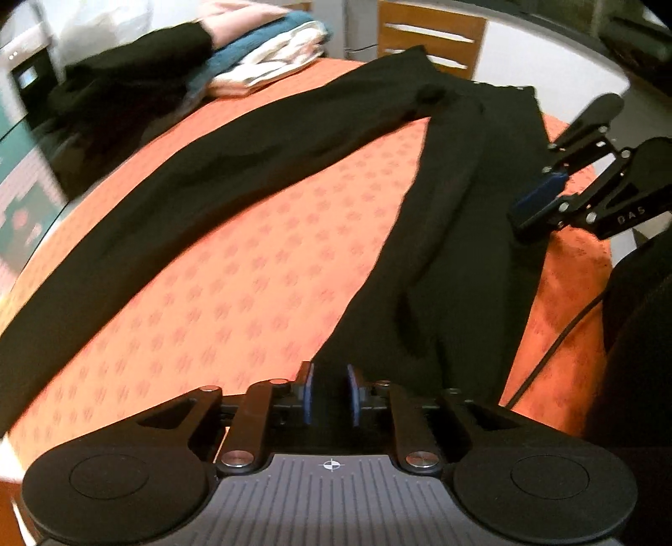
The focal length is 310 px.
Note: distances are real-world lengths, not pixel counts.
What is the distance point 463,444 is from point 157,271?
24.0 cm

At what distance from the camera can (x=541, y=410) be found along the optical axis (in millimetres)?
154

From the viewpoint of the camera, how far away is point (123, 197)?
295 millimetres

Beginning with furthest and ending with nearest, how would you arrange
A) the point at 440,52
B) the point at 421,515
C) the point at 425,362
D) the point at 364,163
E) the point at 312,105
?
1. the point at 440,52
2. the point at 312,105
3. the point at 364,163
4. the point at 425,362
5. the point at 421,515

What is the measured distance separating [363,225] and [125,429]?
0.216 m

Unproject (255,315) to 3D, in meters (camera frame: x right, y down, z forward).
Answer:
(-0.051, 0.015, 0.201)

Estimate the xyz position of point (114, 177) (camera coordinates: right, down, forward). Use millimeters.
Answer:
(-292, -151, 326)

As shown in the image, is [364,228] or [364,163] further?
[364,163]

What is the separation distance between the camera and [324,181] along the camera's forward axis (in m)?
0.279

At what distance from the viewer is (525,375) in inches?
6.60

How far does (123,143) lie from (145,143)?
0.129 feet

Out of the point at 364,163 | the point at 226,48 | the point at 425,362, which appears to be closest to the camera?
the point at 425,362

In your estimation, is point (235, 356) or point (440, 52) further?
point (440, 52)

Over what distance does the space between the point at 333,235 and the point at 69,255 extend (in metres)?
0.267

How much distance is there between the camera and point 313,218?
25.1 cm

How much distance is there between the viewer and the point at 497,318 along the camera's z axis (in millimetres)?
185

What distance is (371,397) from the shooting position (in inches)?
4.14

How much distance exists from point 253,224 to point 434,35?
1.131 meters

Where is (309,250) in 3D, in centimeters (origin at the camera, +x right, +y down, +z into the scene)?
(-1.8, -3.0, 23.1)

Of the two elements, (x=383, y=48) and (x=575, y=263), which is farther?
(x=383, y=48)

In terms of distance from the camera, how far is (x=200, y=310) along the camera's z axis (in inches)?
8.05

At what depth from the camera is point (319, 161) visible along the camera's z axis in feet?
0.951

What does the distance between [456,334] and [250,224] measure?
0.177 m
